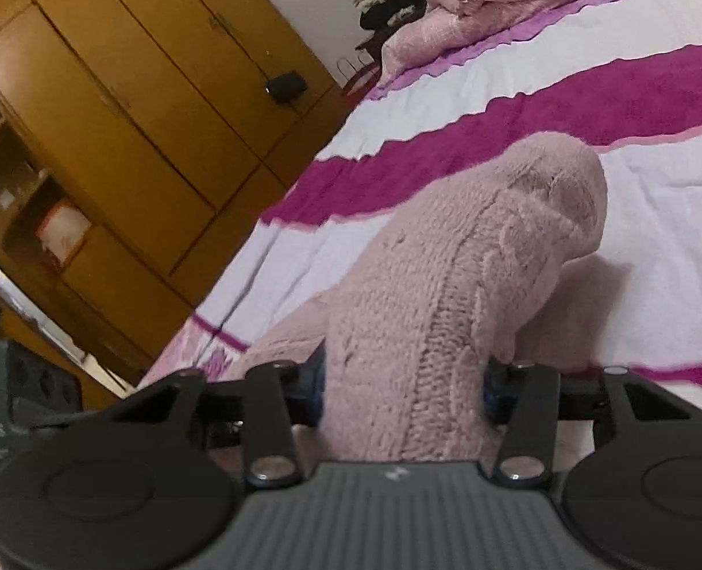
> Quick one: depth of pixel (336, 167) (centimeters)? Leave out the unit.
77.3
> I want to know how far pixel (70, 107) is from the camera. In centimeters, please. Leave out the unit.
158.0
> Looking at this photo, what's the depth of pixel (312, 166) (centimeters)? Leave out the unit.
82.3
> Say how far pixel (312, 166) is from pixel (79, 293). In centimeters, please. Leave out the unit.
153.5
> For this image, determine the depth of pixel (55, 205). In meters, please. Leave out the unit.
1.723
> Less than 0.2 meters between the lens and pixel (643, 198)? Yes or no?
No
